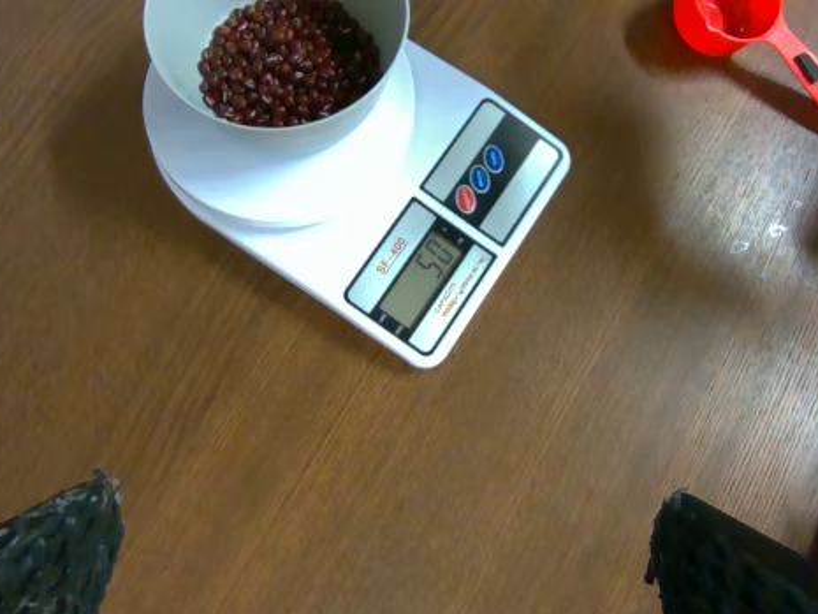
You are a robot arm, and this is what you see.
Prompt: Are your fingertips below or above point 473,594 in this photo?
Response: Above

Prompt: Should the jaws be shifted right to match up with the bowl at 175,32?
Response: No

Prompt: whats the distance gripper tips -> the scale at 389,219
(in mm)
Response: 226mm

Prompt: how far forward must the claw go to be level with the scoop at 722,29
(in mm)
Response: 316mm

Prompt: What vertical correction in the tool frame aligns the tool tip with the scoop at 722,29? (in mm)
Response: 79mm up

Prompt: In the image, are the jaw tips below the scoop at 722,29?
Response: Yes

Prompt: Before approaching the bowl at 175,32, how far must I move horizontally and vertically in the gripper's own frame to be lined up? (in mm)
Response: 105mm left and 75mm up

